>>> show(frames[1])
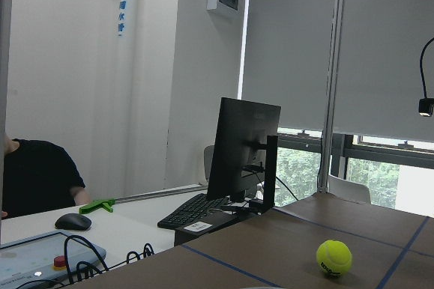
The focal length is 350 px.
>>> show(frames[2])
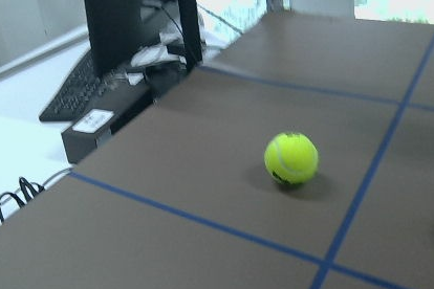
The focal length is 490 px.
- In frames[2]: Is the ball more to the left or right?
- Right
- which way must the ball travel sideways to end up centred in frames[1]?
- Left
